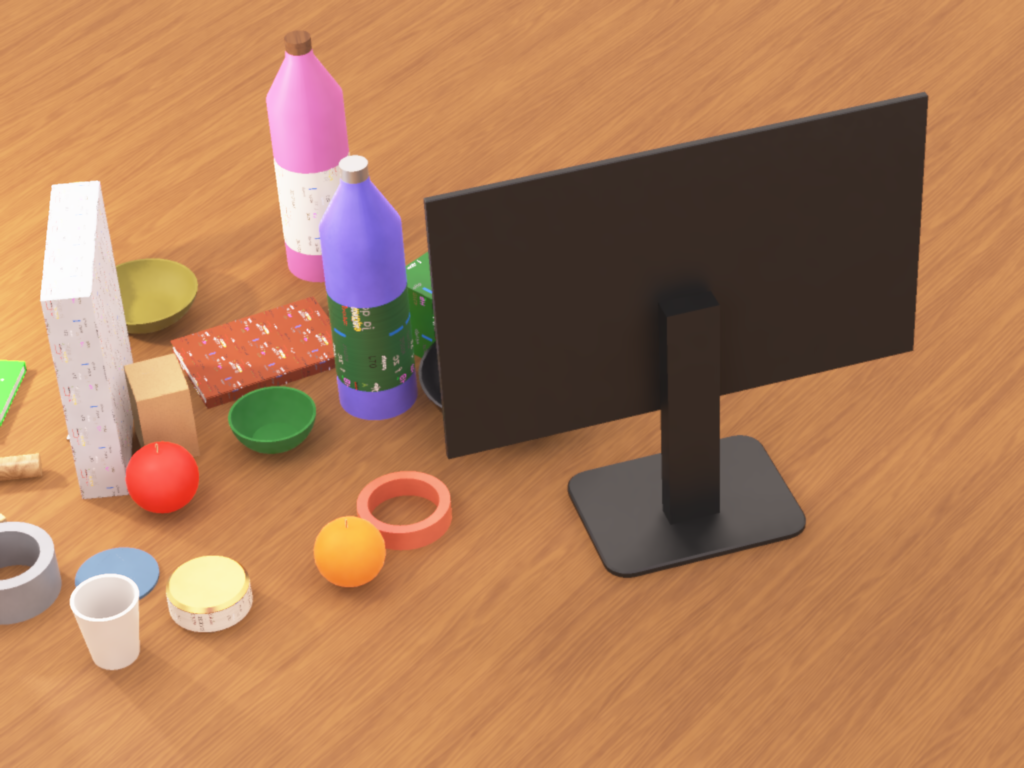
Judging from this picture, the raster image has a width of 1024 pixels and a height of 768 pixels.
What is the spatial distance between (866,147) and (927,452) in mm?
417

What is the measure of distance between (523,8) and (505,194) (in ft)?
3.944

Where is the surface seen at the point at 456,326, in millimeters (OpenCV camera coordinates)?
(-53, -55, 2401)

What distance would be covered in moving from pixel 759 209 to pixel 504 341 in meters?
0.278

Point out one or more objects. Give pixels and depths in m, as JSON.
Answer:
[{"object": "box", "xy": [88, 337], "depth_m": 2.568}]

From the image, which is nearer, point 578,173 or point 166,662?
point 578,173

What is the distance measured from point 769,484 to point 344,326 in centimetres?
48.8

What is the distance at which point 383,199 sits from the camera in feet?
8.703

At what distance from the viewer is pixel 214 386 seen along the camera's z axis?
281.9cm

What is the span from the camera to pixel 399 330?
2.723m

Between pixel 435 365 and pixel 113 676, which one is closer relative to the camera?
pixel 113 676

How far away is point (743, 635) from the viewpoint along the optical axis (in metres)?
2.484

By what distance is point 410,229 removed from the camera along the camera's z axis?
3069 mm

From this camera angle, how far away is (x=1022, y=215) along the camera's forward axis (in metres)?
3.024

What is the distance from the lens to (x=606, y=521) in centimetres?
261.3

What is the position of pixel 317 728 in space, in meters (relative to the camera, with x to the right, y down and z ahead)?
(-0.187, 0.332, 2.414)

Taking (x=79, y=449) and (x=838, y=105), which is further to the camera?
(x=838, y=105)

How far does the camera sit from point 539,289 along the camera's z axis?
7.888 ft
